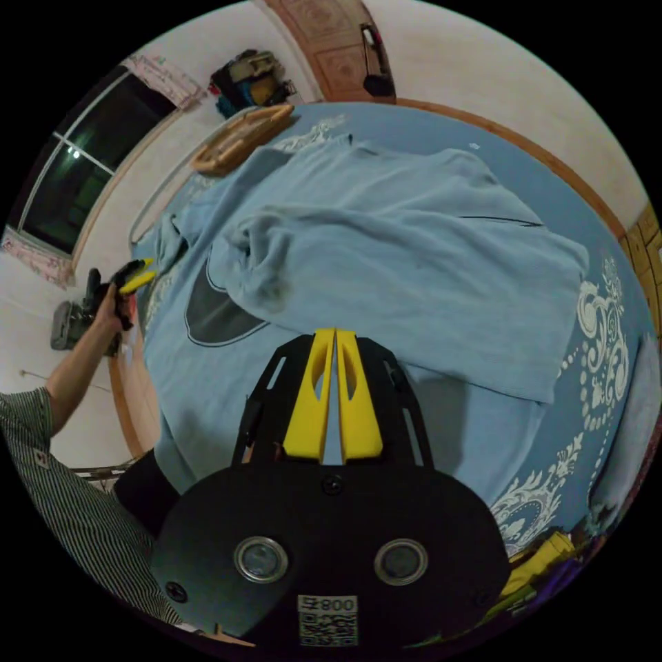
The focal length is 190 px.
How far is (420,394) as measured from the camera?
166 mm

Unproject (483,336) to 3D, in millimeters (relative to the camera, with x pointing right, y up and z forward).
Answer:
(146, 1, 153)

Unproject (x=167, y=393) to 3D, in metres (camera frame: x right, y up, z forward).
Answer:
(-0.303, -0.103, 0.268)

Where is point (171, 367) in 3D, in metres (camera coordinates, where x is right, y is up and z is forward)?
(-0.294, -0.054, 0.276)

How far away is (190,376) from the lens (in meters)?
0.26

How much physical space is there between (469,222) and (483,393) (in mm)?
187

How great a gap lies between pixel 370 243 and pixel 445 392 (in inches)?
6.92

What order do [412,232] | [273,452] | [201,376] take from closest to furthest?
[273,452], [412,232], [201,376]

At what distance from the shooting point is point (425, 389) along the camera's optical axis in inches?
6.51

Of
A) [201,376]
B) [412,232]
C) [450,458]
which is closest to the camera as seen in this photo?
[450,458]

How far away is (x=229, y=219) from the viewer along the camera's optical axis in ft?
0.99

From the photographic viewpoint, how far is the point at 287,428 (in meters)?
0.07

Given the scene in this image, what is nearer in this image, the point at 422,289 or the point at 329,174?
the point at 422,289

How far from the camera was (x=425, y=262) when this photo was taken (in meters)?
0.18

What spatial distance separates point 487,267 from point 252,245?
27.5 centimetres

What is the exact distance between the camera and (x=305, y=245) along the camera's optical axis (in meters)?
0.22

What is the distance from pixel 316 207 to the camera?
0.21 metres

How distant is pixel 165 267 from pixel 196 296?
199 mm

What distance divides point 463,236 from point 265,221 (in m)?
0.24

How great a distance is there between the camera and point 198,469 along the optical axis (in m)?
0.22

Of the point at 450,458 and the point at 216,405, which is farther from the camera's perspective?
the point at 216,405

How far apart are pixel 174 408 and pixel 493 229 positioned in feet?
1.75
